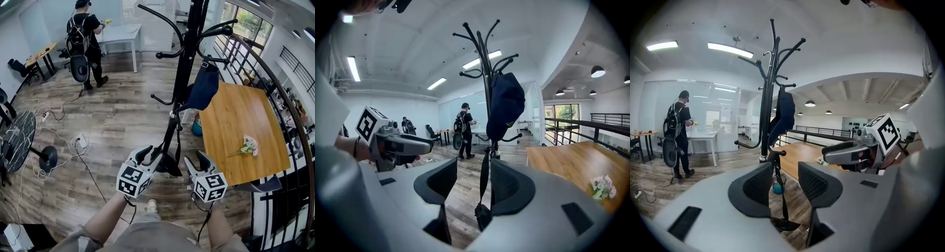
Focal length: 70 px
Comparing how far point (507, 119) and point (446, 137) are from the camera, the nearer is point (507, 119).
Comparing how far point (425, 88) and point (437, 121) are from the camera, the nearer is point (425, 88).
Comparing how far point (509, 154) and point (452, 96) are from the camera, the nearer is point (509, 154).
Looking through the camera, point (445, 126) is about 4.35 metres away.
Taking depth into account, point (509, 154) and point (445, 126) are 3.68 metres apart.
